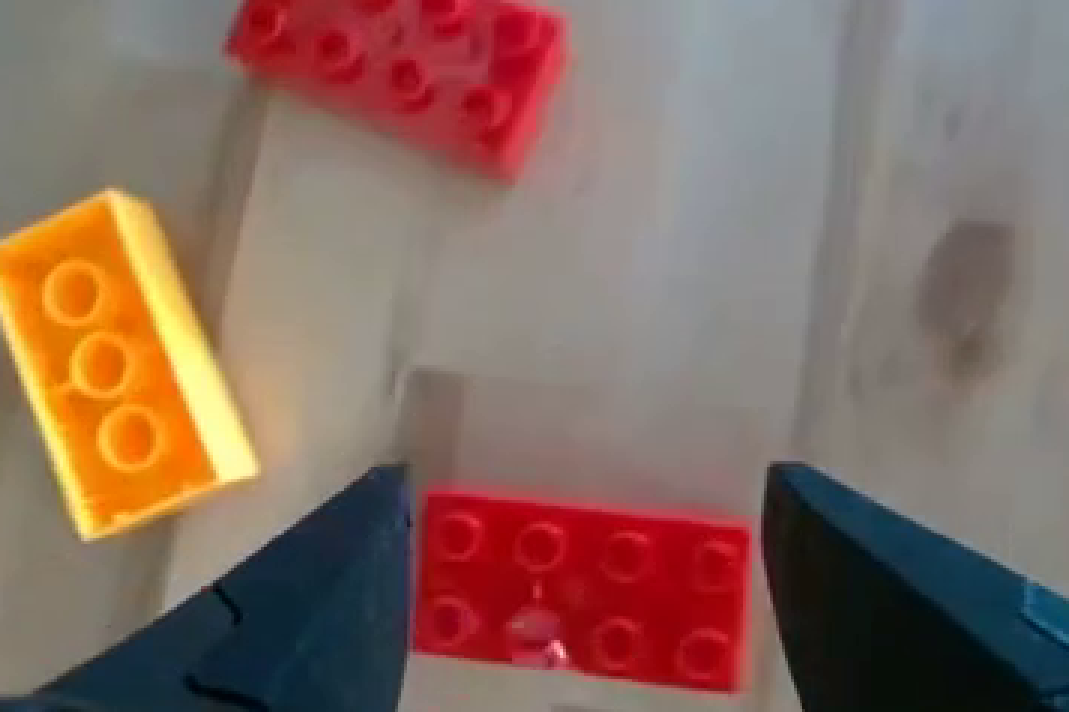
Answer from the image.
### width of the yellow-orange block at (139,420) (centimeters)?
I'd estimate 3.6 cm.

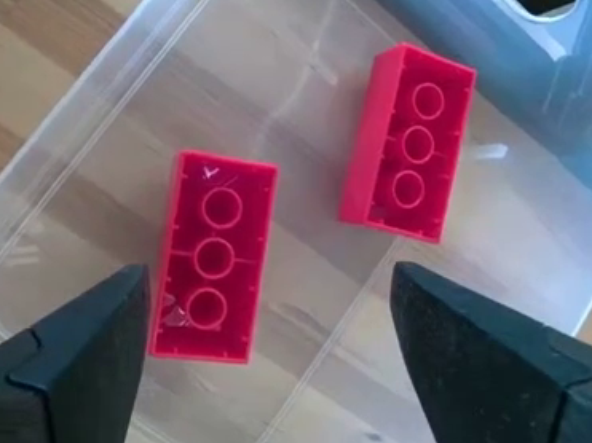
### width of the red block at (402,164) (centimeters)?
I'd estimate 3.6 cm.

